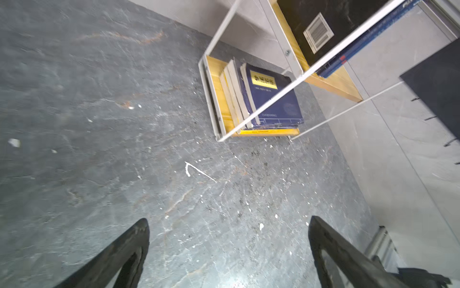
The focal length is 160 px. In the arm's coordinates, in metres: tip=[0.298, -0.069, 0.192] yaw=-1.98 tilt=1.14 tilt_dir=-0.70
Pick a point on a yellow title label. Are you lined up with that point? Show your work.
Yellow title label: pixel (262, 80)
Where the gripper would land, going straight down: (161, 242)
Gap right in the image ≈ 0.130 m
Gap up in the image ≈ 0.291 m
Image right, in the arm's axes = (cos(yaw), sin(yaw)) = (cos(-1.98), sin(-1.98)) = (-0.398, -0.917)
Image up, in the arm's axes = (-sin(yaw), cos(yaw)) = (0.917, -0.398)
Move = gap right · image right + gap up · image up = 0.130 · (-0.398, -0.917) + 0.291 · (0.917, -0.398) = (0.215, -0.235) m
Goal = tip + move = (0.298, -0.069) + (0.215, -0.235) = (0.513, -0.304) m
Distance to move = √(0.215² + (-0.235)²) = 0.319 m
Lined up (within 0.02 m)? 0.319 ≥ 0.02, so no
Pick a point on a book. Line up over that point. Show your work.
Book: pixel (369, 35)
Where the gripper would land, going straight down: (161, 242)
Gap right in the image ≈ 0.130 m
Gap up in the image ≈ 0.185 m
Image right, in the arm's axes = (cos(yaw), sin(yaw)) = (cos(-1.98), sin(-1.98)) = (-0.398, -0.917)
Image up, in the arm's axes = (-sin(yaw), cos(yaw)) = (0.917, -0.398)
Move = gap right · image right + gap up · image up = 0.130 · (-0.398, -0.917) + 0.185 · (0.917, -0.398) = (0.118, -0.193) m
Goal = tip + move = (0.298, -0.069) + (0.118, -0.193) = (0.416, -0.262) m
Distance to move = √(0.118² + (-0.193)²) = 0.226 m
Lined up before moving (within 0.02 m)? 0.226 ≥ 0.02, so no
